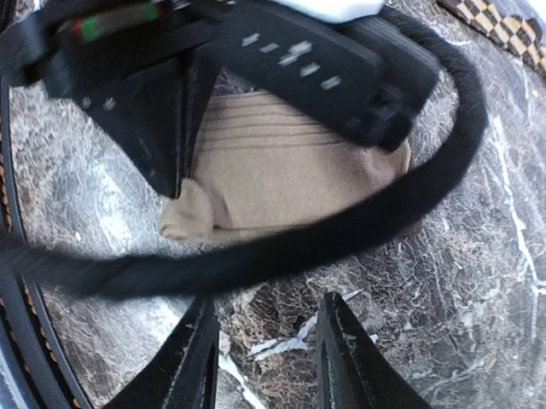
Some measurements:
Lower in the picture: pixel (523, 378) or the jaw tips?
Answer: Pixel (523, 378).
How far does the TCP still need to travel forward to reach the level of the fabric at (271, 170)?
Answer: About 0.098 meters.
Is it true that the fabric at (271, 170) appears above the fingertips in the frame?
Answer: Yes.
